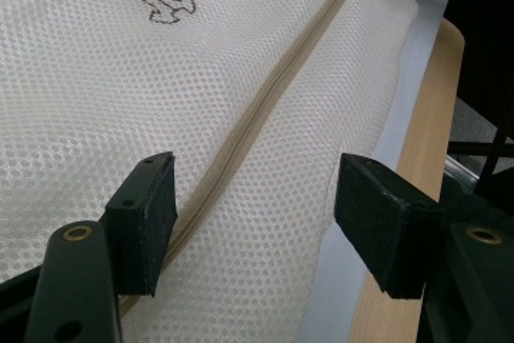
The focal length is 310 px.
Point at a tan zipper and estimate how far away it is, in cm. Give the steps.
Position in the image: (234, 149)
Edges: (237, 124), (256, 137)
Size in the image = sqrt((256 - 237)^2 + (137 - 124)^2) = 23 px
Real size: about 1.3 cm
Distance = focal length * real size / size in the image = 310 * 1.3 / 23 = 17.5 cm
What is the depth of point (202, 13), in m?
0.209
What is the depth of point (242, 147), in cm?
16.7
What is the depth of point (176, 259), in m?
0.131
